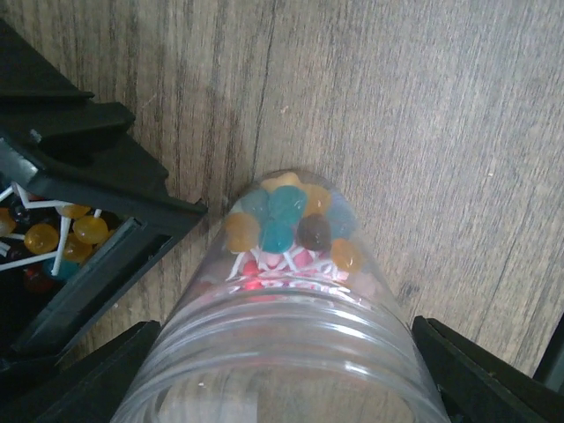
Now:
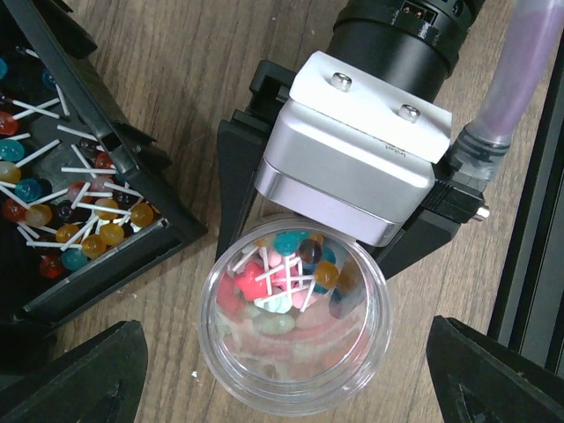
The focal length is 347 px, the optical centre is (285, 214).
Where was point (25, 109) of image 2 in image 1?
out of view
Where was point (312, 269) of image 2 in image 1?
moved
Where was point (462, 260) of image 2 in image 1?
[535, 239]
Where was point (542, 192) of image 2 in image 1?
out of view
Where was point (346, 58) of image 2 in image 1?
moved
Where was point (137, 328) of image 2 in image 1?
on the gripper
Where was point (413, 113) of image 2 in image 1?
moved
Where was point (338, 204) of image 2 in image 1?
moved
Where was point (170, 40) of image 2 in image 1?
out of view
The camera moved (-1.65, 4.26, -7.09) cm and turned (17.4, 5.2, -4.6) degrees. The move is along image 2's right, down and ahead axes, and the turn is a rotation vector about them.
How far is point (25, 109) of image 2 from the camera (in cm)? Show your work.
In image 1: out of view, so can't triangulate
Depth by eye ≈ 22.1 cm
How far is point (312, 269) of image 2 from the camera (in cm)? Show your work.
In image 1: it moved, so can't triangulate
Depth by eye ≈ 19.4 cm
